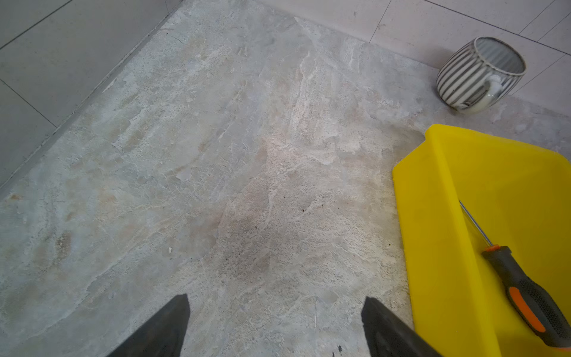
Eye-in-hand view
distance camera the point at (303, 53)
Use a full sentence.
The distance between the camera and the point at (303, 53) comes out to 34.2 cm.
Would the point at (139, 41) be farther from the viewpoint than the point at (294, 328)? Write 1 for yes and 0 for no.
1
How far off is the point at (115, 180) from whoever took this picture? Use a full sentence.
In camera coordinates, the point at (115, 180) has a depth of 20.9 cm.
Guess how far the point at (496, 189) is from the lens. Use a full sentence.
The depth of the point at (496, 189) is 27.7 cm.
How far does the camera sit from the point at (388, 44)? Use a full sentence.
The estimated depth of the point at (388, 44) from the camera is 39.9 cm.
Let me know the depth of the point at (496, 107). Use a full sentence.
The estimated depth of the point at (496, 107) from the camera is 36.8 cm.
